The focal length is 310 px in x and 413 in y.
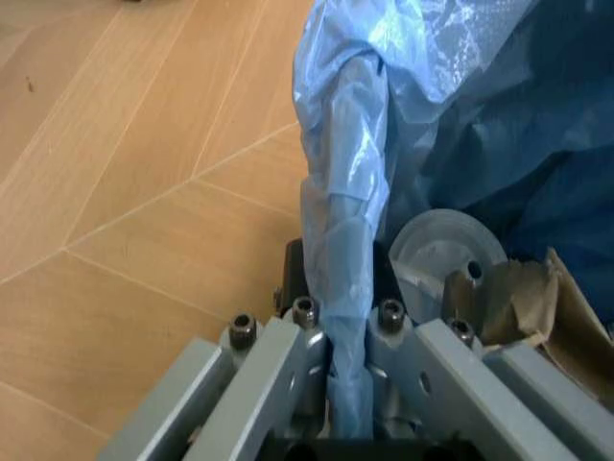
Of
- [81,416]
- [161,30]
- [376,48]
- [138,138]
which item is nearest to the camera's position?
[376,48]

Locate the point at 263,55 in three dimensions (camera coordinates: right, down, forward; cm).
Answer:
(-7.7, -25.1, 58.4)

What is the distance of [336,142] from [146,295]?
16.39 inches

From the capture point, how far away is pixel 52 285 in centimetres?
43.1

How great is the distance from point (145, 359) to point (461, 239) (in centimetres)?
38.4

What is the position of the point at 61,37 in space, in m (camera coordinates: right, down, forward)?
(-0.468, -0.282, 0.593)

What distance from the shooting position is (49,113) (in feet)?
1.747

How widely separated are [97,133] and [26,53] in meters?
0.224

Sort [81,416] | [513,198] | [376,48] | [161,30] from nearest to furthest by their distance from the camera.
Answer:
[376,48]
[513,198]
[81,416]
[161,30]

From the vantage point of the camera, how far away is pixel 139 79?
560 millimetres

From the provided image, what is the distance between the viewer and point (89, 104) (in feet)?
1.771

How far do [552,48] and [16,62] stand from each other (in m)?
0.796

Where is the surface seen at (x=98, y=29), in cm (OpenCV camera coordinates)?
(-40.4, -29.9, 60.2)

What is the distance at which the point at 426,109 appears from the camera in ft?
0.384

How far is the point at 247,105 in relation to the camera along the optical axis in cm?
54.3

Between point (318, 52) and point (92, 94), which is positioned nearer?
point (318, 52)

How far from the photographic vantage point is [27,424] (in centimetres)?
37.4

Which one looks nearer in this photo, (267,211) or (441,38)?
(441,38)

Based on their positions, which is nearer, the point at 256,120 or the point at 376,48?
the point at 376,48

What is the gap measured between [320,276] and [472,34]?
3.72 inches

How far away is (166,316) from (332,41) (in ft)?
1.303

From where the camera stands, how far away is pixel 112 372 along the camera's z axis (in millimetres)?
395

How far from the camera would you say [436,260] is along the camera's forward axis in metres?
0.237
